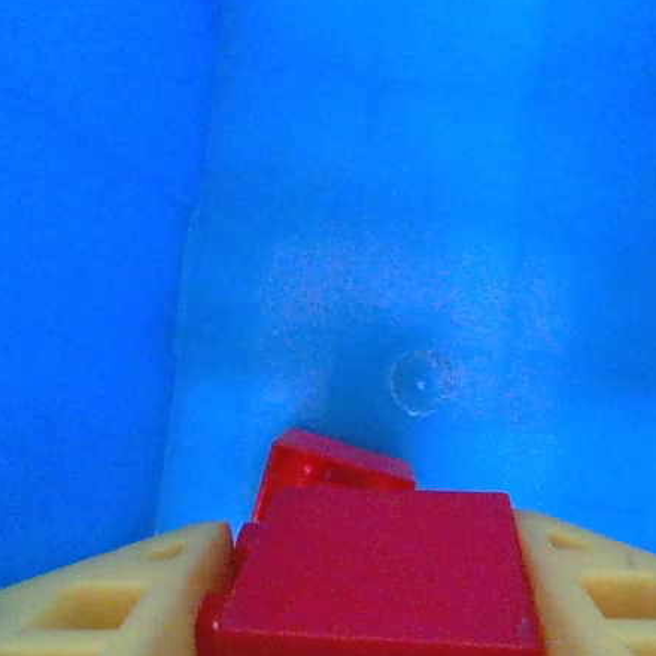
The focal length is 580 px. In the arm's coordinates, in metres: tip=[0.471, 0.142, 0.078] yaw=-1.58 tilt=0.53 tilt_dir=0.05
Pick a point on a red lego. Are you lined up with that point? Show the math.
Red lego: pixel (363, 586)
Where the gripper would land: (363, 547)
Gap right in the image ≈ 0.001 m
Gap up in the image ≈ 0.001 m
Image right, in the arm's axes = (cos(yaw), sin(yaw)) = (cos(-1.58), sin(-1.58)) = (-0.009, -1.000)
Image up, in the arm's axes = (-sin(yaw), cos(yaw)) = (1.000, -0.009)
Move = gap right * image right + gap up * image up = 0.001 * (-0.009, -1.000) + 0.001 * (1.000, -0.009) = (0.001, -0.001) m
Goal = tip + move = (0.471, 0.142) + (0.001, -0.001) = (0.472, 0.141) m
Distance to move = sqrt(0.001^2 + (-0.001)^2) = 0.001 m
Lined up (within 0.02 m)? 0.001 < 0.02, so yes
